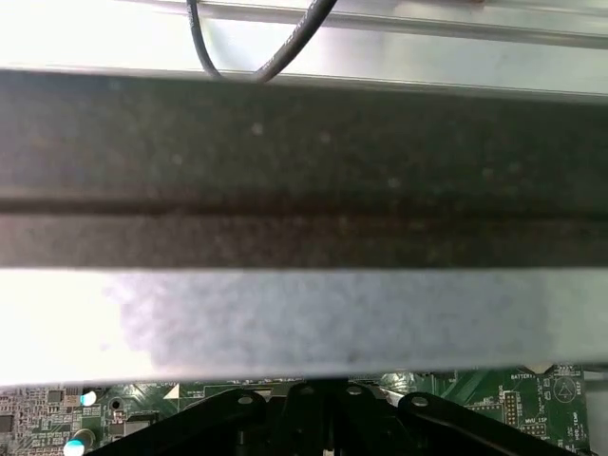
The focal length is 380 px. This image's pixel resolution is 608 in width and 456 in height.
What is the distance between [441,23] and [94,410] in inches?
11.04

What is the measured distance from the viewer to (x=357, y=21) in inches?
8.83

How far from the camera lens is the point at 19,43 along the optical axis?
0.628 ft

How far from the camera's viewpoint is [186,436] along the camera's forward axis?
0.281ft

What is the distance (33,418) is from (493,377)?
20.7cm

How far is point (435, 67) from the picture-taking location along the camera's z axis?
0.229 metres

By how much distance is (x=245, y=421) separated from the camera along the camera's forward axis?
98mm

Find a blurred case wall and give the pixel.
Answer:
(304,190)

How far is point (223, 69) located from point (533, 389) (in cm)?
23.3

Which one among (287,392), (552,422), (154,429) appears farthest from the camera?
(552,422)

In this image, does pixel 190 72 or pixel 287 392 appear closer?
pixel 287 392

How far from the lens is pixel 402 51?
0.227 m

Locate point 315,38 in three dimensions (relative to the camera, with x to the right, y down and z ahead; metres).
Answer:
(0.008, -0.115, 0.219)

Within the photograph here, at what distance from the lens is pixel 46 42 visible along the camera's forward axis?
194 millimetres

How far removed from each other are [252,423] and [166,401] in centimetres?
8.0

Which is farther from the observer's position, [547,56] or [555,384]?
[547,56]

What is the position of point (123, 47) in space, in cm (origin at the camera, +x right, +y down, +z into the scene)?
(-9.6, -10.1, 20.0)

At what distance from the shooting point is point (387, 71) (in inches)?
8.84
